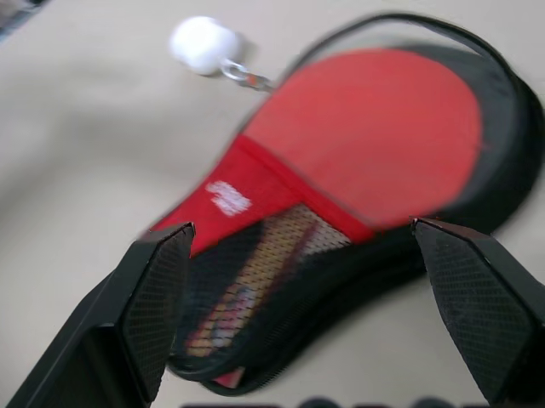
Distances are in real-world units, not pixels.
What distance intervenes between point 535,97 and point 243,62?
8.84 inches

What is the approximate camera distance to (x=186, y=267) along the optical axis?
0.316 ft

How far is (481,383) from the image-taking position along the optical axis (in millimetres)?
71

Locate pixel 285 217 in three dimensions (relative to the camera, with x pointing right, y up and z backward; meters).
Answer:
(0.011, -0.009, -0.200)

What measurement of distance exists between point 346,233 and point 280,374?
8.3 centimetres

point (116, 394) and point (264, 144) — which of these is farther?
point (264, 144)

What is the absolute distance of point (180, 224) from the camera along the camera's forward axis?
97mm

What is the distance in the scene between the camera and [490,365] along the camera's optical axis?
0.225 feet

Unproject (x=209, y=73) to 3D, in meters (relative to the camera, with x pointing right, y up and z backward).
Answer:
(-0.055, 0.122, -0.319)

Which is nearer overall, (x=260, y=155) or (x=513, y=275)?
(x=513, y=275)

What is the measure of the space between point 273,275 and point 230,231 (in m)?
0.04

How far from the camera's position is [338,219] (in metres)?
0.19

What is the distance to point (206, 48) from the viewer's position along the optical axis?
0.31 m

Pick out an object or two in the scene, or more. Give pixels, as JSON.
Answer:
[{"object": "red-rubber-faced table tennis paddle", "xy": [375, 137]}]

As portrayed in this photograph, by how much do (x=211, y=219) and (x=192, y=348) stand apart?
0.247 feet

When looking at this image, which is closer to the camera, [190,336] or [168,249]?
[168,249]

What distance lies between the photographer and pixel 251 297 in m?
0.18

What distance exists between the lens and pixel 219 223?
0.21 metres
